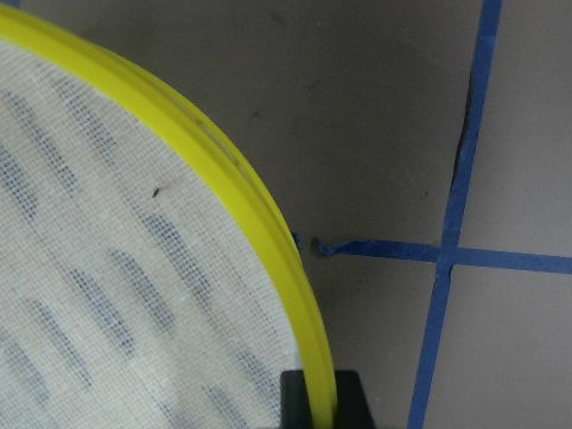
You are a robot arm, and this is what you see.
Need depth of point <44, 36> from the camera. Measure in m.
Its depth is about 0.121 m.
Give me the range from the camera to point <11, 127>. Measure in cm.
15.4 cm, roughly.
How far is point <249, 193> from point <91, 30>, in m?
That's roughly 0.182 m.
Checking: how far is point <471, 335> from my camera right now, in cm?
Roughly 32.3 cm.
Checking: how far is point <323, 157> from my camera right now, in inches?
Somewhere near 11.5 in.
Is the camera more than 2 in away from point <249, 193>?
Yes
